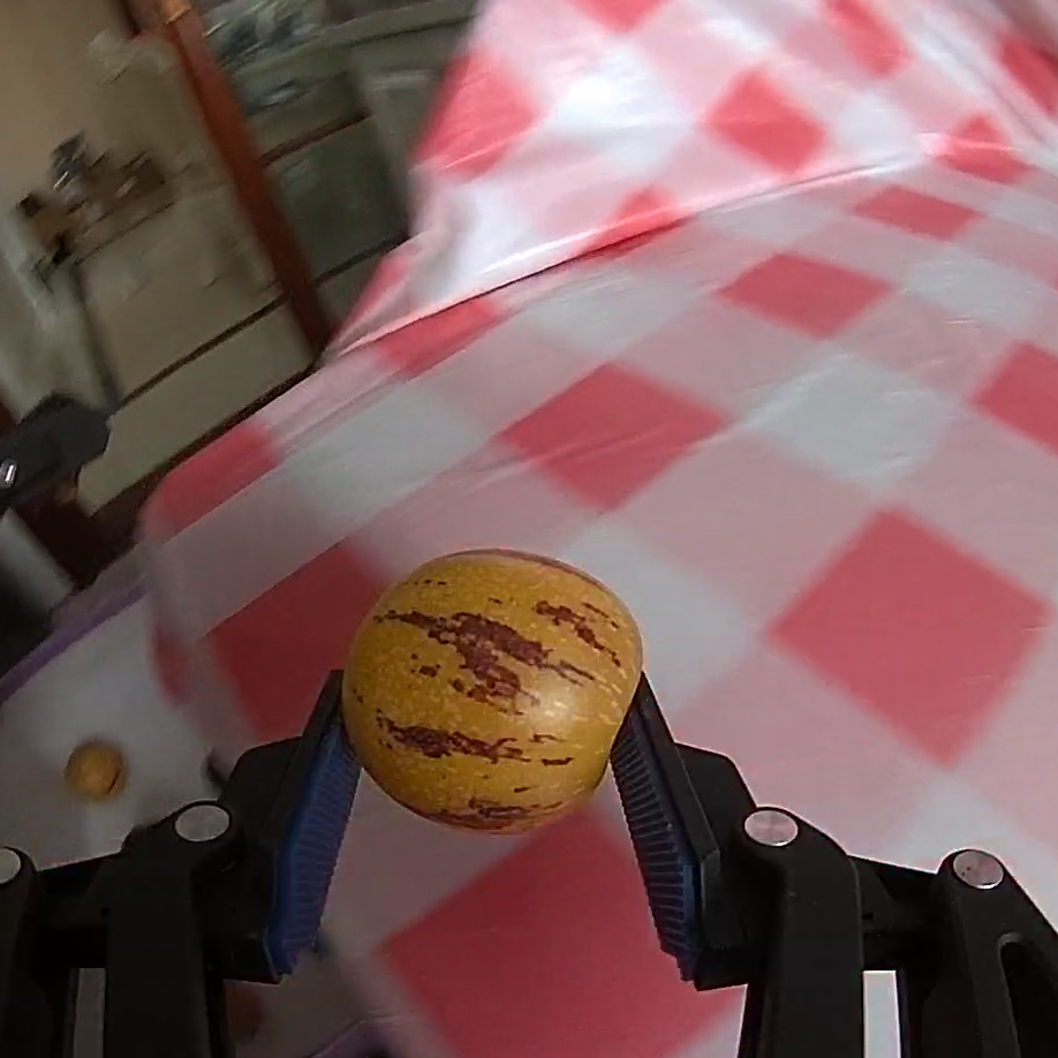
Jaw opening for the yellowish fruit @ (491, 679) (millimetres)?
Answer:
40
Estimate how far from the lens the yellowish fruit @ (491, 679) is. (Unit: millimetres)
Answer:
91
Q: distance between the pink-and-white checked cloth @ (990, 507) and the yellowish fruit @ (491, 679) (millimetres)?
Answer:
157
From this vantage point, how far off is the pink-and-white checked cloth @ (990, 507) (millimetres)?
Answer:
161
